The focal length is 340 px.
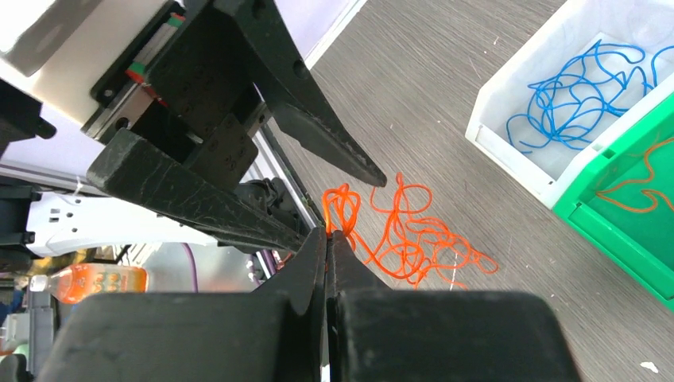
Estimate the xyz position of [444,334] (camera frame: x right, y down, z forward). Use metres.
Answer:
(0.010, 0.013, 0.032)

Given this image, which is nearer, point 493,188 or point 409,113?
point 493,188

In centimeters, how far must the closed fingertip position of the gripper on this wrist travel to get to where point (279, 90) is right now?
7.1

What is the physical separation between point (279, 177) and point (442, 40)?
33.5 cm

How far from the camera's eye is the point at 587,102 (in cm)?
35.0

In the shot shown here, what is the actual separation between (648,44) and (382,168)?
299mm

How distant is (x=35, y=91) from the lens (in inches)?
4.27

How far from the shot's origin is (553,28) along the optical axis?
1.039 feet

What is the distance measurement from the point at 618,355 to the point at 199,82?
1.285 ft

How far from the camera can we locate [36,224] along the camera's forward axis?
1.184ft

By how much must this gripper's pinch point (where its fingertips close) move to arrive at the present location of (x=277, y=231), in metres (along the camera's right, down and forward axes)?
(-0.023, 0.000, 0.016)

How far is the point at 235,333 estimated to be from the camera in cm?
3.2

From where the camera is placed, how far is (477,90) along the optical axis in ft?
1.401

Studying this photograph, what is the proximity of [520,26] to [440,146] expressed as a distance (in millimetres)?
169

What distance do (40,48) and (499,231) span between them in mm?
396

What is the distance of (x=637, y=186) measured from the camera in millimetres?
313

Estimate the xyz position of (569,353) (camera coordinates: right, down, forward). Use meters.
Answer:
(0.022, 0.015, 0.031)

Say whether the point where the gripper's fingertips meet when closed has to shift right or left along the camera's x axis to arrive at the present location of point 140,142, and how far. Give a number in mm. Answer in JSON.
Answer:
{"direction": "left", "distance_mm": 63}

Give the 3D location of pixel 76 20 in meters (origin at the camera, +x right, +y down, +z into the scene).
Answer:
(-0.080, -0.054, 0.106)

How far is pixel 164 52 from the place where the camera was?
0.123 metres

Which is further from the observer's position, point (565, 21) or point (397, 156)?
point (397, 156)

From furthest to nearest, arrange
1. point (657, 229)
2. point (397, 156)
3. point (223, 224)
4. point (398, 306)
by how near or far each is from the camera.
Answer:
point (397, 156)
point (657, 229)
point (223, 224)
point (398, 306)

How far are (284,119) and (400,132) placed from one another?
32.2 cm

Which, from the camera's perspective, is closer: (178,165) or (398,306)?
(398,306)

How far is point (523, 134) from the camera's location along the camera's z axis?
1.245 ft

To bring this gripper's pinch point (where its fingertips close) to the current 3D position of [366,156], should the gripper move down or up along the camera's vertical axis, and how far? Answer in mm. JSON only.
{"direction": "up", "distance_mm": 39}

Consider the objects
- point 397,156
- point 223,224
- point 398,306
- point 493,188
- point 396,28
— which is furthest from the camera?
point 396,28
